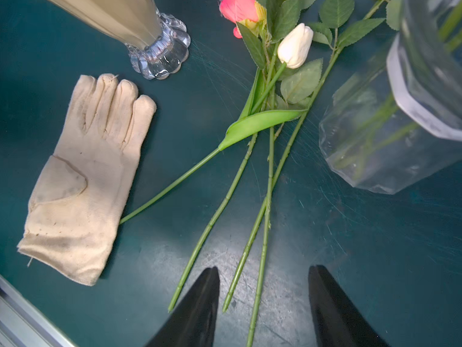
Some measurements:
Under 20 centimeters from my fingertips to the beige glove?
A) Yes
B) No
-> B)
